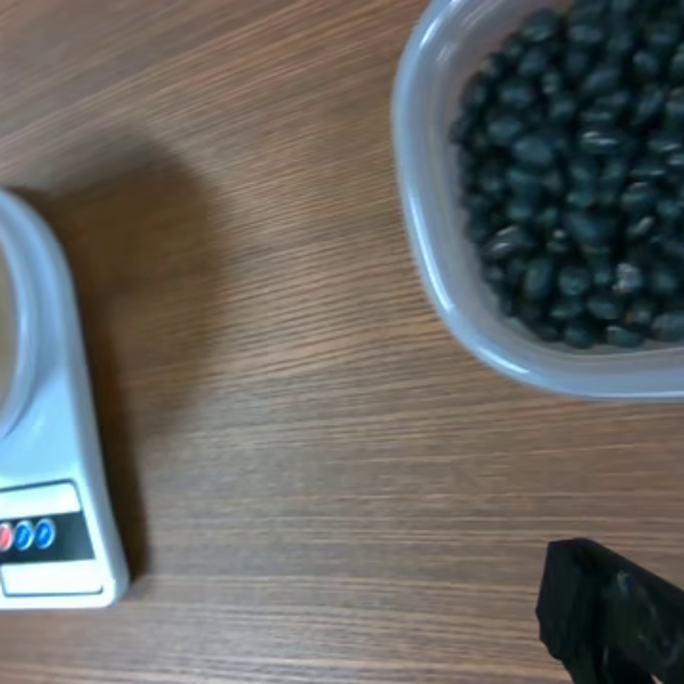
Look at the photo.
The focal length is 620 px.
Input: If you faced the camera, which of your ears, right or left, would be nearer to the scale at (21, 494)?
Output: right
Input: Would the scale at (21, 494) have to move rightward in the picture to reach its centre?
Output: yes
